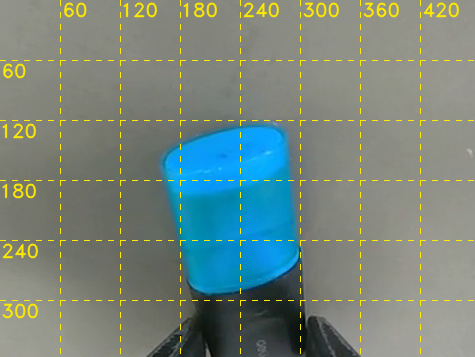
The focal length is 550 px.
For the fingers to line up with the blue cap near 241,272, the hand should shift 0.2 cm left.
